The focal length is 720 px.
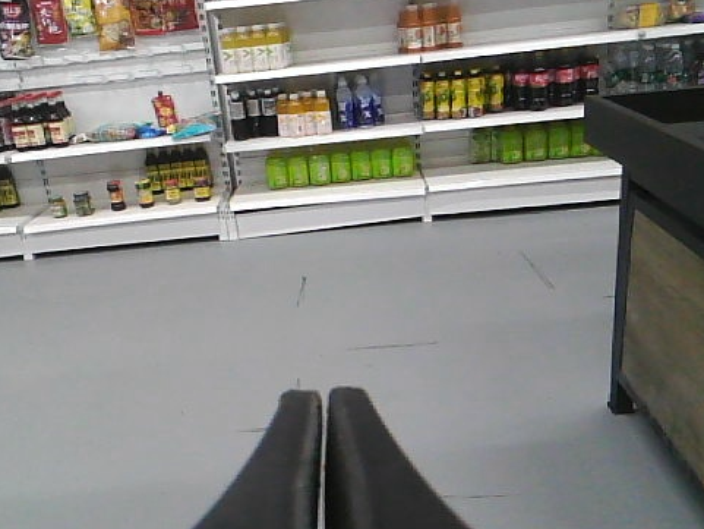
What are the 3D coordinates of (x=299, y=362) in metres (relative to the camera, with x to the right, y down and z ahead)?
(-0.156, 0.290, 2.123)

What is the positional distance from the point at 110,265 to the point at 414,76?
5.344 feet

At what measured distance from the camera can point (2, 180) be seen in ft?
11.364

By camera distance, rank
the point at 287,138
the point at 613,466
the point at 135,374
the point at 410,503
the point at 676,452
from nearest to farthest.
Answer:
the point at 410,503
the point at 676,452
the point at 613,466
the point at 135,374
the point at 287,138

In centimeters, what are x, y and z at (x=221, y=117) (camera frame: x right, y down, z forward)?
(-61.6, -69.0, 339.3)

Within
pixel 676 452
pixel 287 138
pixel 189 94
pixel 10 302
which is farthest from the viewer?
pixel 189 94

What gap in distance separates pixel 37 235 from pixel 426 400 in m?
2.144

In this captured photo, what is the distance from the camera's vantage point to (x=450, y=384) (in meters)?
1.944

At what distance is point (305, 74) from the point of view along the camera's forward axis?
3152 millimetres

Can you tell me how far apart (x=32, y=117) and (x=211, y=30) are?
88.9cm

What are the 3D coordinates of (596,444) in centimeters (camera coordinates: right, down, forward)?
(54.6, 40.5, 166.3)

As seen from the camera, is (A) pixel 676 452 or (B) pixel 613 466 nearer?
(A) pixel 676 452

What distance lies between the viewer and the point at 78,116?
3.470 meters

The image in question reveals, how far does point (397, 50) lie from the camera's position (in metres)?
3.360

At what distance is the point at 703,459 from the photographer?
1.332 meters

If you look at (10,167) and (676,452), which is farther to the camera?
(10,167)

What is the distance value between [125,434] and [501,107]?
2.218 meters

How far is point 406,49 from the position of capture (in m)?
3.217

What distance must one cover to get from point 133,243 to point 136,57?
2.871 feet

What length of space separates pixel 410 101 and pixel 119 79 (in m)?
1.385

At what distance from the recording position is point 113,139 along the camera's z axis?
3224 mm

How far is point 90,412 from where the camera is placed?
6.420ft

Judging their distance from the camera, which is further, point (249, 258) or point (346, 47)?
point (346, 47)
